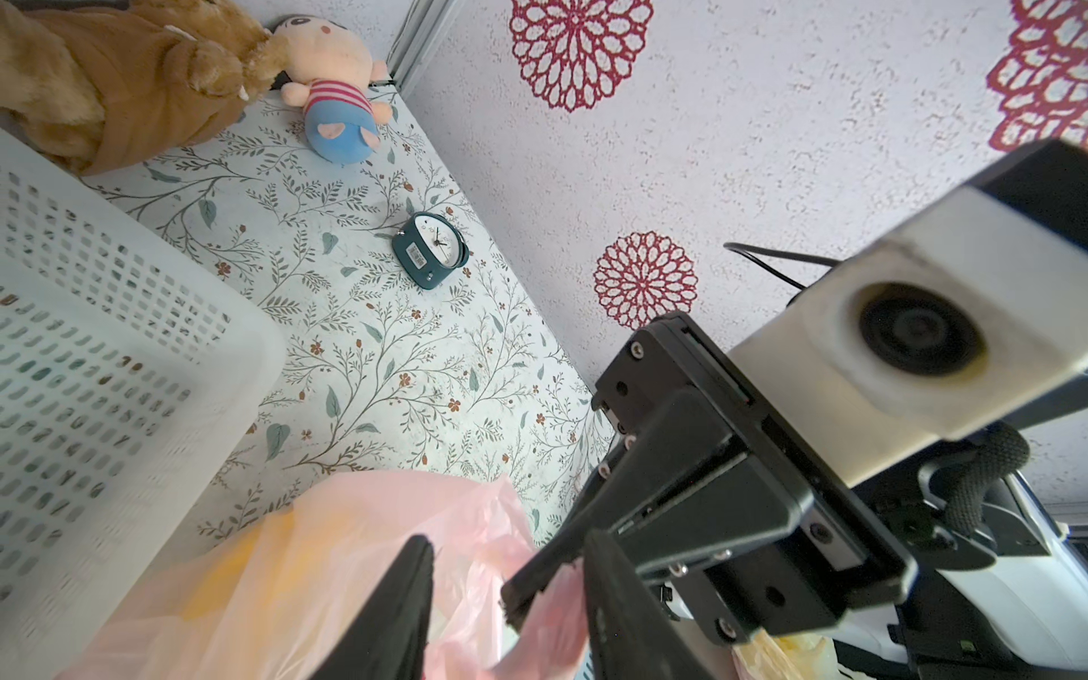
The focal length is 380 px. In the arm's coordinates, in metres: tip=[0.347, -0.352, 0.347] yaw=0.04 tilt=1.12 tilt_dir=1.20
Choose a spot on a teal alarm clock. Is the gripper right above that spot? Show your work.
Teal alarm clock: pixel (433, 250)
Where the gripper would land: (264, 557)
Gap right in the picture ≈ 0.091 m
Gap up in the picture ≈ 0.326 m
Picture right, in the arm's axes = (cos(yaw), sin(yaw)) = (cos(0.04), sin(0.04)) = (0.999, 0.040)
Picture up, in the arm's axes = (-sin(yaw), cos(yaw)) = (-0.040, 0.999)
Move = gap right × picture right + gap up × picture up = 0.091 × (0.999, 0.040) + 0.326 × (-0.040, 0.999) = (0.078, 0.329) m
New position = tip + move = (0.347, -0.352) + (0.078, 0.329) = (0.425, -0.023) m
Length of the move = √(0.078² + 0.329²) = 0.338 m
Lined up (within 0.02 m)? 0.338 ≥ 0.02, so no
